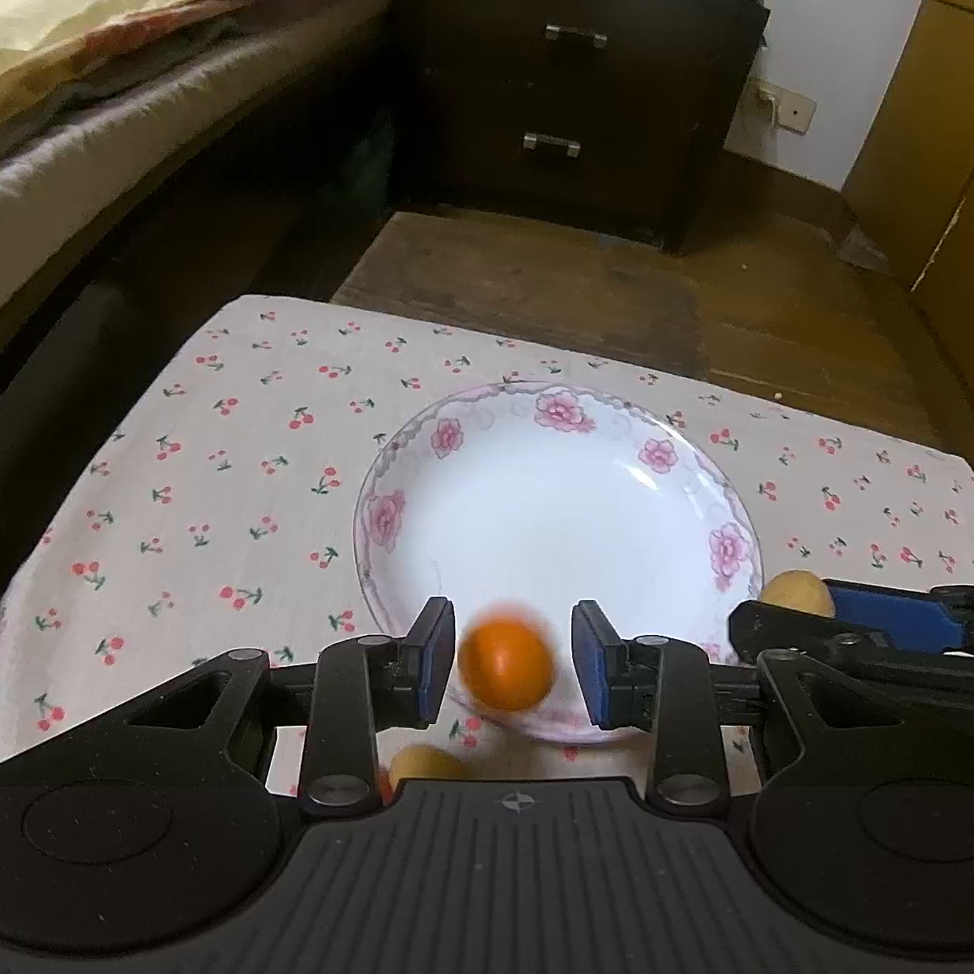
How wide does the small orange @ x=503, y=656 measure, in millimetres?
About 24 mm.
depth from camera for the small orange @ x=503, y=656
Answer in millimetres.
About 148 mm.
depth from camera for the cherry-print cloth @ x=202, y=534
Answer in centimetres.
About 25.8 cm.
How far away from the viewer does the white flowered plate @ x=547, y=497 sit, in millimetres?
About 301 mm.
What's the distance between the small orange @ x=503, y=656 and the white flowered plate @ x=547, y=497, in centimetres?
About 15.8 cm.
